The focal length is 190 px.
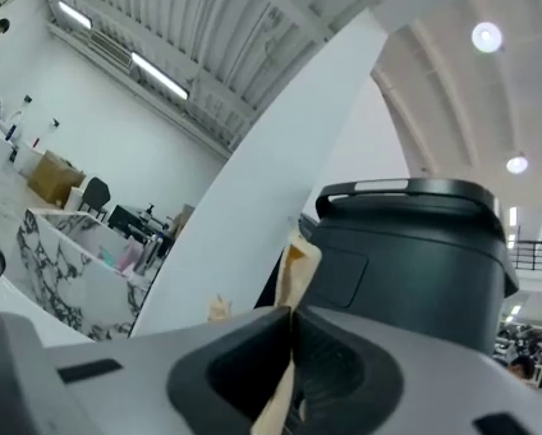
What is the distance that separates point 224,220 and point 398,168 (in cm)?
291.8

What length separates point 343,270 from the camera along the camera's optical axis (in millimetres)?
417

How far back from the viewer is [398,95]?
312.8cm

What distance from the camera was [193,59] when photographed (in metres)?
2.29

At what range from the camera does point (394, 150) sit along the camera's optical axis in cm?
242.3

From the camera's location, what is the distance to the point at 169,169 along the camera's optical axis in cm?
354.0

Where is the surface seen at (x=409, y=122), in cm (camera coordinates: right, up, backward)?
(317.0, 221.9, -349.1)

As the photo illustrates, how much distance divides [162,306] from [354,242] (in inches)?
18.46

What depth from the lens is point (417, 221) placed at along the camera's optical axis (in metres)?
0.33

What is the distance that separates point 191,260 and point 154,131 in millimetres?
4066

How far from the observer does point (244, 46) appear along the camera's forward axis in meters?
1.79

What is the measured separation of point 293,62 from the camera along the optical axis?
1.73 metres

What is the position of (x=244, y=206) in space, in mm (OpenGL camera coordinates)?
(-66, 27, -481)

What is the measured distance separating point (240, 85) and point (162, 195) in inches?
95.08

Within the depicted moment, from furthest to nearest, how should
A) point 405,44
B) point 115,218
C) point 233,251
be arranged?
point 405,44
point 115,218
point 233,251

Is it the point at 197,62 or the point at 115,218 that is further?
the point at 197,62

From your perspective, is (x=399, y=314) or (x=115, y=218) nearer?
(x=399, y=314)
